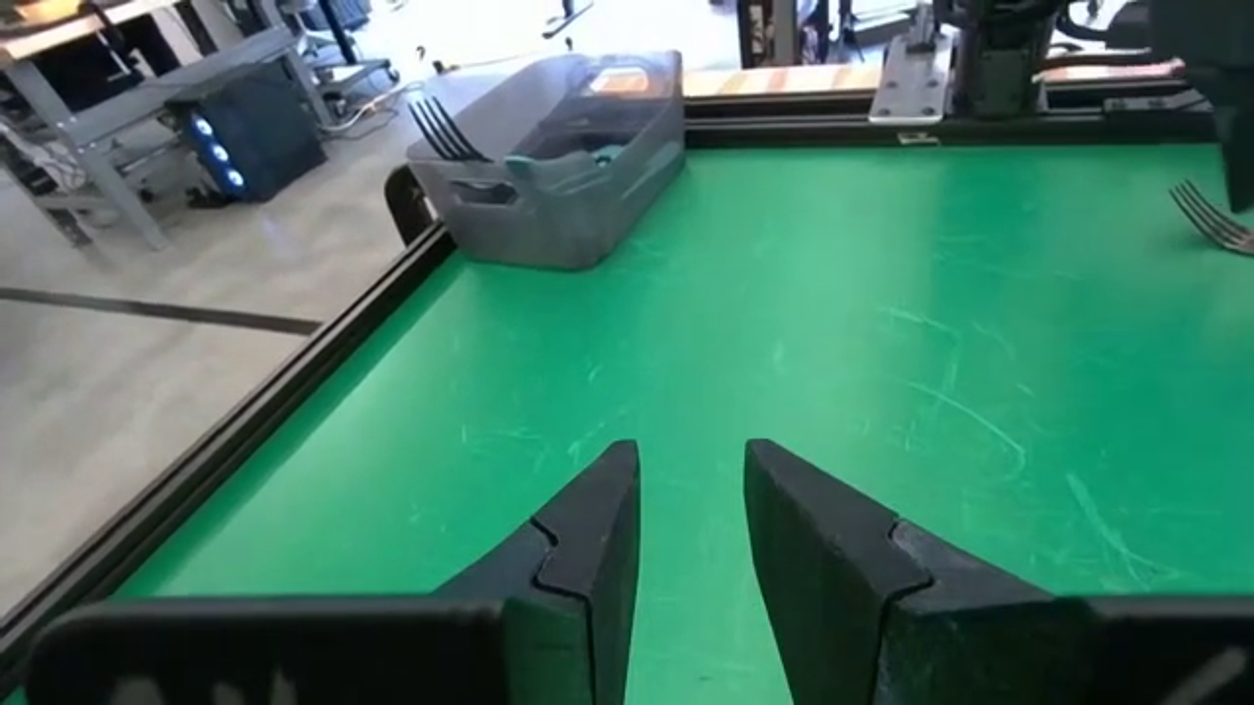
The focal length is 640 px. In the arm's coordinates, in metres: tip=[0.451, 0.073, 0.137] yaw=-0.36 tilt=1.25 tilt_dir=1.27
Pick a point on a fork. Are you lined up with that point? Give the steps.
Fork: pixel (1207, 222)
Spot straight below the gripper: below the picture
Error right in the picture ≈ 0.282 m
Error up in the picture ≈ 0.238 m
Picture right, in the arm's axes = (cos(yaw), sin(yaw)) = (cos(-0.36), sin(-0.36)) = (0.936, -0.352)
Picture up, in the arm's axes = (-sin(yaw), cos(yaw)) = (0.352, 0.936)
Move = error right × picture right + error up × picture up = 0.282 × (0.936, -0.352) + 0.238 × (0.352, 0.936) = (0.348, 0.124) m
New position = tip + move = (0.451, 0.073) + (0.348, 0.124) = (0.799, 0.197) m
Length of the move = √(0.348² + 0.124²) = 0.369 m
Lined up (within 0.02 m)? 0.369 ≥ 0.02, so no
